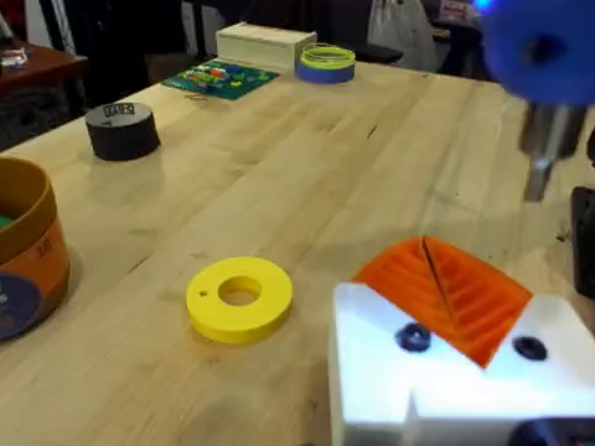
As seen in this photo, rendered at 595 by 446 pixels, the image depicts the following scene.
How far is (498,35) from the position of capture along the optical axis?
0.078 metres

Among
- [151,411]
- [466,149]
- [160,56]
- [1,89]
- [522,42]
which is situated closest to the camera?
[522,42]

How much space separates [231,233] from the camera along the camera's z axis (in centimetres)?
47.2

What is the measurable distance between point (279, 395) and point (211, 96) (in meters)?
0.605

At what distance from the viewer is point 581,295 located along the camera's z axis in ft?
1.324

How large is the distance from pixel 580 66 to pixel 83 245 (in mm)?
464

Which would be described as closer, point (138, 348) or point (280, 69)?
point (138, 348)

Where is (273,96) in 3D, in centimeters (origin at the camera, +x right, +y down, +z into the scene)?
(-4.2, -22.5, 80.3)

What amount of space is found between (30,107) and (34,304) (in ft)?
10.579

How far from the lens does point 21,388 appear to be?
32.3 centimetres

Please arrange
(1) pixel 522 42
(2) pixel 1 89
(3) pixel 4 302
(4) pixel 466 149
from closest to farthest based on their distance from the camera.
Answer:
1. (1) pixel 522 42
2. (3) pixel 4 302
3. (4) pixel 466 149
4. (2) pixel 1 89

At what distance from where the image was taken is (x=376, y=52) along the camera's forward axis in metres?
1.288

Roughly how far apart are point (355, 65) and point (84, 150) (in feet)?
1.855

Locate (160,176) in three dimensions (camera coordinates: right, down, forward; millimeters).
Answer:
(-169, -58, 567)

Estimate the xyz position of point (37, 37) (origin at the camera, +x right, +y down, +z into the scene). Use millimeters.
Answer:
(-1738, -1242, 3100)

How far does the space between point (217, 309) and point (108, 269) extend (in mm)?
130

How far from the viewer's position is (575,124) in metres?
0.084

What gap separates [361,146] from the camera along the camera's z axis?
2.105 ft

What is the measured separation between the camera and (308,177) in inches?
22.34

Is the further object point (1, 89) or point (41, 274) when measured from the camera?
point (1, 89)

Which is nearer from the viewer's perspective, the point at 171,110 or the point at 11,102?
the point at 171,110

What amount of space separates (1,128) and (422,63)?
249.8cm

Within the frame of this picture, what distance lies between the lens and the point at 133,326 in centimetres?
37.0
